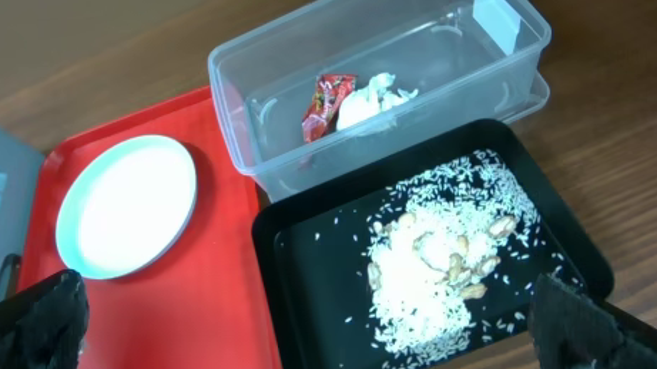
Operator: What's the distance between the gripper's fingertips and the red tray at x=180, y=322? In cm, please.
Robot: 41.5
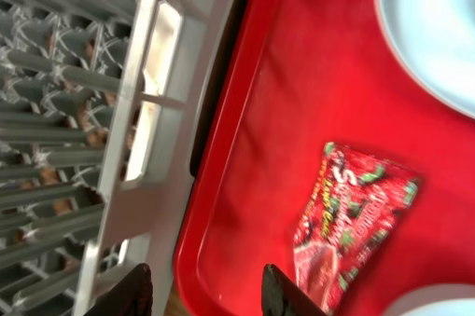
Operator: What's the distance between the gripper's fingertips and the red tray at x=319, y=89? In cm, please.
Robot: 15.6
